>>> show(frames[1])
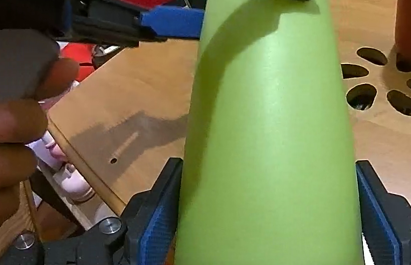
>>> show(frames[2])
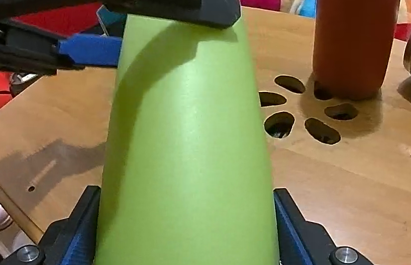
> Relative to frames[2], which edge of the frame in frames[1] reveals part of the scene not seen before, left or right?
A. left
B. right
A.
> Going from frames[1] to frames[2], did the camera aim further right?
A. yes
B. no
A.
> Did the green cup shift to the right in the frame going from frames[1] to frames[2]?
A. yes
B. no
B.
